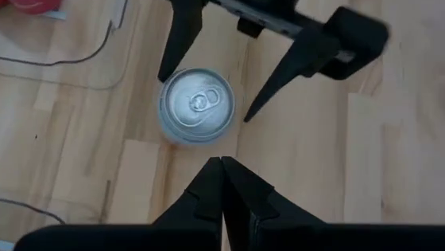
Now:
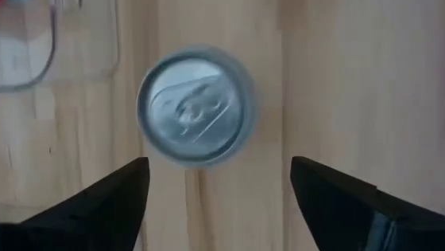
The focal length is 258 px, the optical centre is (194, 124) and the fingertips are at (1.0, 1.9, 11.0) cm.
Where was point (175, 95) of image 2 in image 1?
[192, 91]
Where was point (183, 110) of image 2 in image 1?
[196, 100]
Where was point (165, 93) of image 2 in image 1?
[185, 89]
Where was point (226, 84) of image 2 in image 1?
[223, 94]
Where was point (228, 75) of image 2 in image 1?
[226, 88]
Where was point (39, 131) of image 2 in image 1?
[31, 119]
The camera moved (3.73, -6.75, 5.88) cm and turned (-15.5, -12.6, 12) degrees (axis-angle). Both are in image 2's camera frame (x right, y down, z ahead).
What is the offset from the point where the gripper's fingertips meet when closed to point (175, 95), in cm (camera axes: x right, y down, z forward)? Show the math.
Match in image 1: (192, 91)
Lens distortion: small
With the camera's turn undone = (192, 91) rotated by (15.5, 12.6, -12) degrees = (236, 9)
Shift in y = 9 − 95 = -86 px
Pixels from centre = 9 − 124 = -115 px
Depth = (focal length × move down − pixels from centre × move ahead) / shift = (258 × (-6.75) − (-115) × 5.88) / (-86) = (-1741.5 − (-676.2)) / (-86) = -1065.3 / (-86) = 12.4 cm
Right of the camera = (x − centre x) × depth / focal length = (175 − 194) × 12.4 / 258 = -0.9 cm
Down from the camera = (y − centre y) × depth / focal length = (95 − 124) × 12.4 / 258 = -1.4 cm
From the fingertips = (right, down, depth) − fingertips = (-0.9, -1.4, 12.4) − (1.0, 1.9, 11.0) = (-1.9, -3.3, 1.4) cm
Would the fingertips close on that exact spot? no
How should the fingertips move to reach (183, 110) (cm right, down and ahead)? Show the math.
Match in image 1: (196, 100)
Lens distortion: small
With the camera's turn undone = (196, 100) rotated by (15.5, 12.6, -12) degrees = (242, 18)
Shift in y = 18 − 110 = -92 px
Pixels from centre = 18 − 124 = -106 px
Depth = (focal length × move down − pixels from centre × move ahead) / shift = (258 × (-6.75) − (-106) × 5.88) / (-92) = (-1741.5 − (-623.28)) / (-92) = -1118.22 / (-92) = 12.2 cm
Right of the camera = (x − centre x) × depth / focal length = (183 − 194) × 12.2 / 258 = -0.5 cm
Down from the camera = (y − centre y) × depth / focal length = (110 − 124) × 12.2 / 258 = -0.7 cm
From the fingertips = (right, down, depth) − fingertips = (-0.5, -0.7, 12.2) − (1.0, 1.9, 11.0) = (-1.5, -2.6, 1.2) cm
Would the fingertips close on that exact spot? no
